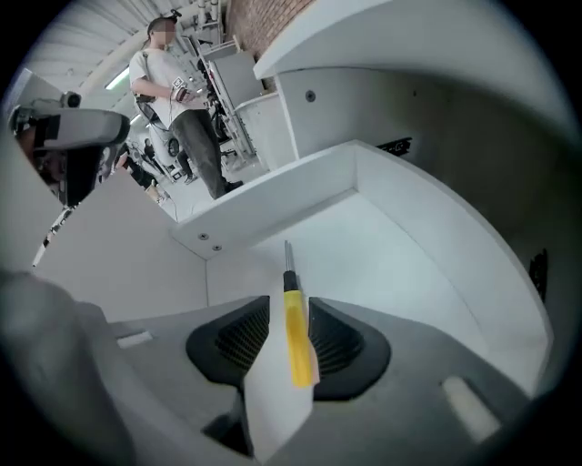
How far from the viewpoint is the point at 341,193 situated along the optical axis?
217 millimetres

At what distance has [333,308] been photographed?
0.263ft

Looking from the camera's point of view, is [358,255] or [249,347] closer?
[249,347]

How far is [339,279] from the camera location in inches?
5.83

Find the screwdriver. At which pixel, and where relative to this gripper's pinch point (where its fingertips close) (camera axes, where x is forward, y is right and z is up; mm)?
(297,337), offset (6, 16, -49)

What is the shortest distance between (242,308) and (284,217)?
0.506ft

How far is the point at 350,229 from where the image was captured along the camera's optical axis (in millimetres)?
178

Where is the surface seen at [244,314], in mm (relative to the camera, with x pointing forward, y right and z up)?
(74, -27, -51)

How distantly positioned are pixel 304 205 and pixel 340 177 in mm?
72

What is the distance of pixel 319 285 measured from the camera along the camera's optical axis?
0.151 meters

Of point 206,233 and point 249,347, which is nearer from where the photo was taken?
point 249,347

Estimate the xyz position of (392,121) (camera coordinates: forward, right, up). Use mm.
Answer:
(182, 199, 210)

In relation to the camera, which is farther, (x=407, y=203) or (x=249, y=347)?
(x=407, y=203)

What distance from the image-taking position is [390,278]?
130 millimetres

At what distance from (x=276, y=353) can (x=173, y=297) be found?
13.6 cm

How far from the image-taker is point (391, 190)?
14.5 cm

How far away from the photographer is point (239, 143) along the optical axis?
6.461ft

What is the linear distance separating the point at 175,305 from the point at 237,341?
0.120 meters
